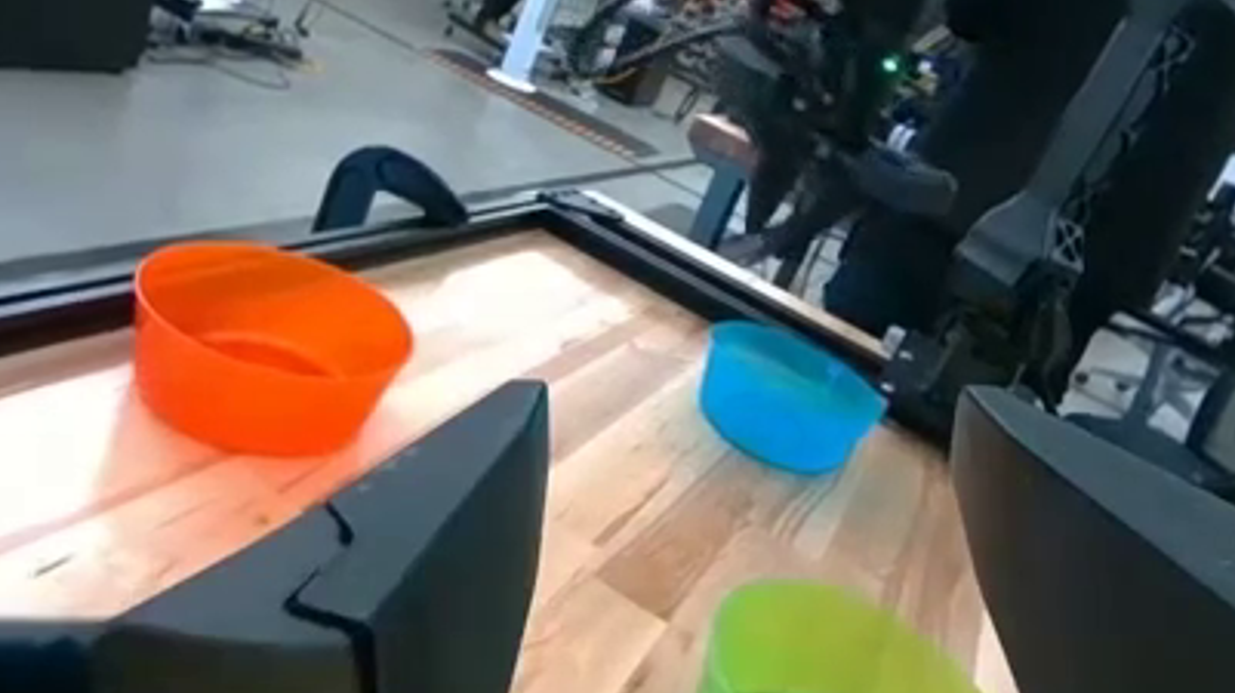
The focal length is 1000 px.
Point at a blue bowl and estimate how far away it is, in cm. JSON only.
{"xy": [783, 401], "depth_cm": 61.0}
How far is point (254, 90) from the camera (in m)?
3.987
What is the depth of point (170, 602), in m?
0.062
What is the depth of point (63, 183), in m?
2.607
